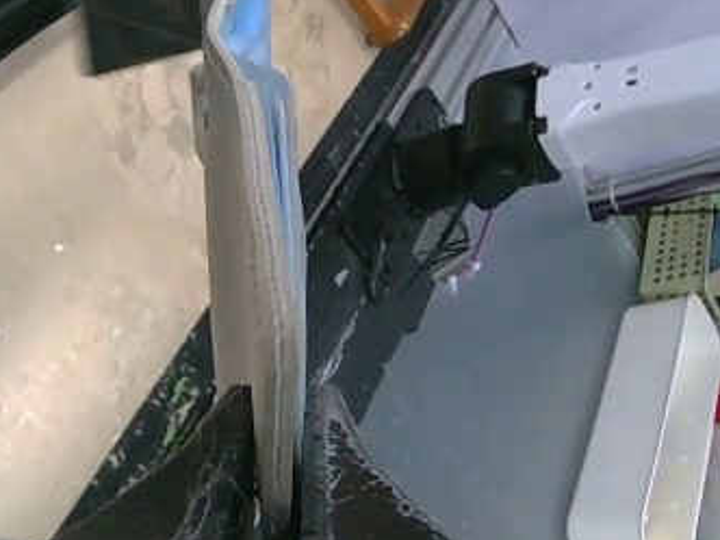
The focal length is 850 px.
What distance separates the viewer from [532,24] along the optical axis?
2.983 feet

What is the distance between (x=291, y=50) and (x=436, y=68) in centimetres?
19.8

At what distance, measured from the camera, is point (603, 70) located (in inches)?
23.03

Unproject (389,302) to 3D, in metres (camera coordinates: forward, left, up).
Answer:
(0.670, -0.023, -0.025)

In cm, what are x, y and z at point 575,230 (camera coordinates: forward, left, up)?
(95.1, -24.1, 4.4)

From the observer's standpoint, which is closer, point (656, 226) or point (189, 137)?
point (189, 137)

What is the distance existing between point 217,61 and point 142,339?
0.392 m

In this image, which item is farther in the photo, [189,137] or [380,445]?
[380,445]

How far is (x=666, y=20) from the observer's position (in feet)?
2.785

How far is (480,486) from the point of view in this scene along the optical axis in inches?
28.41

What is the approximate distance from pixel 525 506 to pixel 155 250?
17.21 inches

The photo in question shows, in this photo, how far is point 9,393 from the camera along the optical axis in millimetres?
431

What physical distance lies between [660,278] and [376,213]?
19.71 inches

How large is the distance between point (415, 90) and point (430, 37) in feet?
0.262

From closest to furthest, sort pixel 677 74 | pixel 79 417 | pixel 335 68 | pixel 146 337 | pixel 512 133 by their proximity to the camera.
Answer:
pixel 79 417 < pixel 146 337 < pixel 677 74 < pixel 512 133 < pixel 335 68

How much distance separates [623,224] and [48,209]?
2.531 ft

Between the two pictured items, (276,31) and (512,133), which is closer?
(512,133)

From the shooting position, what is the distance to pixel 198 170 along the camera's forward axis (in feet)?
1.824

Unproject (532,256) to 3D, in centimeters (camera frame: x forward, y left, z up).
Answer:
(86.5, -17.5, 1.4)

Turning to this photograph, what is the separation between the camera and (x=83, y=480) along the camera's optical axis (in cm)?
45.4

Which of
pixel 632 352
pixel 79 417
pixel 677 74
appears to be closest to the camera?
pixel 79 417

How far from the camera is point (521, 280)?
2.759 feet

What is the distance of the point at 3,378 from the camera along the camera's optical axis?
42.9 centimetres
